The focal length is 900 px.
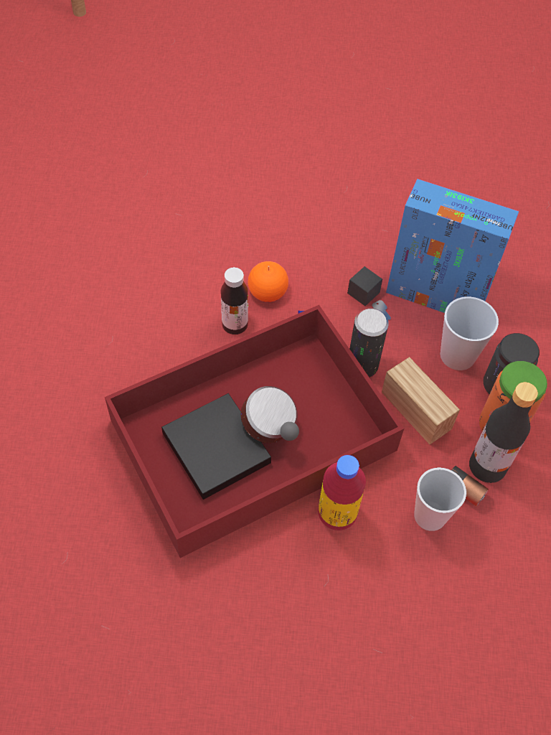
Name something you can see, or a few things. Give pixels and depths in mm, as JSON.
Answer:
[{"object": "box", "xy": [215, 446], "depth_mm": 1403}, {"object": "cube", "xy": [364, 286], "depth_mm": 1555}]

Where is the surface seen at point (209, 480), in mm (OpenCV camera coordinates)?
(-100, 171, 1372)

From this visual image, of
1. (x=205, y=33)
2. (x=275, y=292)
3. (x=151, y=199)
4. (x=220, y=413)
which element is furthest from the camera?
(x=205, y=33)

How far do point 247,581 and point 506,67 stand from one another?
1.247 metres

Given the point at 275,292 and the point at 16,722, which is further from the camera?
the point at 275,292

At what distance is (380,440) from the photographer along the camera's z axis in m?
1.362

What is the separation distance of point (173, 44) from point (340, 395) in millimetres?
922

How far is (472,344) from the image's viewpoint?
56.29 inches

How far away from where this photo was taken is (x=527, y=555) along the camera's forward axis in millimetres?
1350

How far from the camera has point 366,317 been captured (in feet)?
4.615

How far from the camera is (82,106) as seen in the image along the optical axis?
5.990 feet

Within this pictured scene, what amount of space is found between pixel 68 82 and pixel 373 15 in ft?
2.251

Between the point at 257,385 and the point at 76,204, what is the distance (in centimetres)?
51.6

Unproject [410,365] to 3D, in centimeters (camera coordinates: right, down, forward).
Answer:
(21.5, -0.3, 144.3)

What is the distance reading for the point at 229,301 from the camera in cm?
146.6

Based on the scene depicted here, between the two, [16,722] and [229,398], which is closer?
[16,722]

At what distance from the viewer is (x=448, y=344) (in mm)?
1465

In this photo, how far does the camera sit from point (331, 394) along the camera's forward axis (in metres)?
1.484
